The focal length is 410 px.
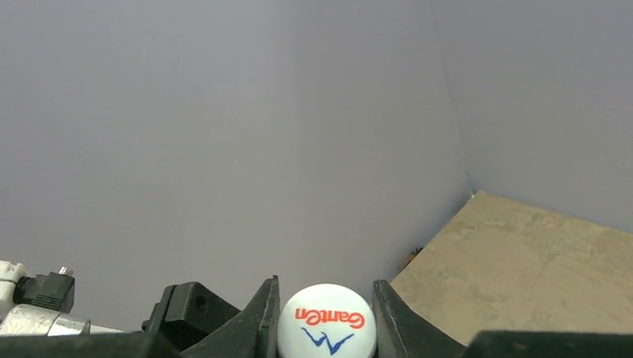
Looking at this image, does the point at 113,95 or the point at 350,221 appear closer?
the point at 113,95

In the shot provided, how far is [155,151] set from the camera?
0.53m

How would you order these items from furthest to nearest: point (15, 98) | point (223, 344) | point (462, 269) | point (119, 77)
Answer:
point (462, 269) > point (119, 77) > point (15, 98) > point (223, 344)

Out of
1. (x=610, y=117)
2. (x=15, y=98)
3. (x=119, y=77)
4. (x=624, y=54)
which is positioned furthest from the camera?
(x=610, y=117)

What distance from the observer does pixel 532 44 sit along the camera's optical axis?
62.2 cm

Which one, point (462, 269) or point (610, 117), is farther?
point (462, 269)

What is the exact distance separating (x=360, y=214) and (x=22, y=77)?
20.65 inches

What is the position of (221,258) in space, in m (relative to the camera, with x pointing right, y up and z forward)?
(-0.142, -0.118, 0.606)

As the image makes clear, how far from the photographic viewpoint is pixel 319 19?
61.2 centimetres

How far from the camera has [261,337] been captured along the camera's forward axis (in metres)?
0.09

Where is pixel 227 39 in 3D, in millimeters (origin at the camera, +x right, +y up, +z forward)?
(-117, 184, 544)

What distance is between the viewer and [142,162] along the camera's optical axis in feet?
1.70

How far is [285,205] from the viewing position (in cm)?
65.0

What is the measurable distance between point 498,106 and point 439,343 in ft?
2.46

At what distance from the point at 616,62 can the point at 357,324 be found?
0.63m

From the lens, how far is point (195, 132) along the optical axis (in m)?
0.55

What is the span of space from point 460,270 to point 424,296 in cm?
8.7

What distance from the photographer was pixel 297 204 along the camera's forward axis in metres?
0.66

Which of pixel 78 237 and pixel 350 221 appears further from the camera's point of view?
pixel 350 221

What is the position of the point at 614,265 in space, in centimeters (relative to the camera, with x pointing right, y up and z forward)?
(49.2, -14.3, 63.3)

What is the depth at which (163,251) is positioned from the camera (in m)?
0.56

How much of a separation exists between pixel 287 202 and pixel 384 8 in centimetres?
35.8

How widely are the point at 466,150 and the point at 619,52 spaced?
35.8 cm
